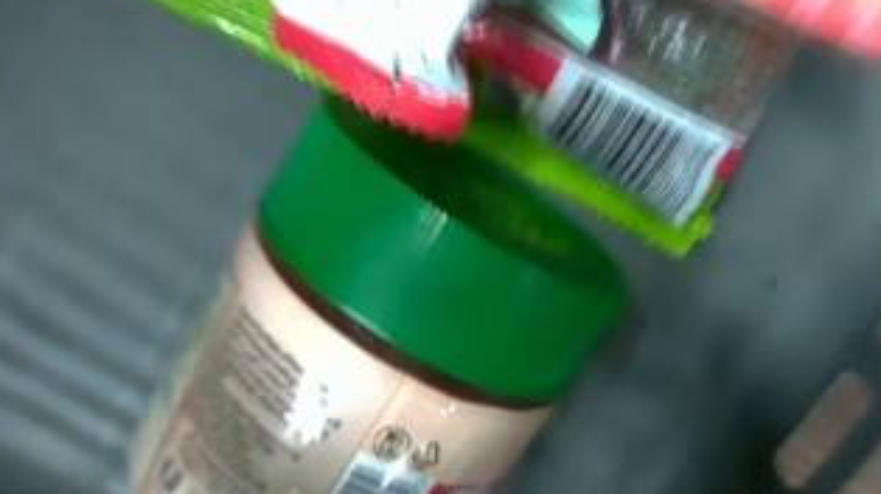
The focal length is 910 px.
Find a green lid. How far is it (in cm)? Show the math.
Pixel: (405, 225)
Opposite edges: (290, 157), (590, 348)
Size in the image = sqrt((590 - 290)**2 + (348 - 157)**2) = 356 px
Actual size ~ 6.0 cm
Depth = focal length * actual size / size in the image = 910 * 6.0 / 356 = 15.3 cm
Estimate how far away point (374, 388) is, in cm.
14.4
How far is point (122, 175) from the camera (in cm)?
20.3
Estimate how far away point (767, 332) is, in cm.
20.9
